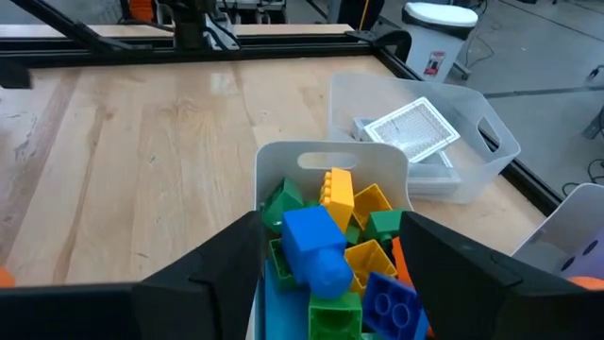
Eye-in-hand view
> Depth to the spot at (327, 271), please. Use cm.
17.0 centimeters
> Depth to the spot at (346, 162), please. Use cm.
29.3 centimeters
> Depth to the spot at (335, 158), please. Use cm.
29.4 centimeters
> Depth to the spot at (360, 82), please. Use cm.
39.2 centimeters
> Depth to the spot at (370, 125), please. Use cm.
33.8 centimeters
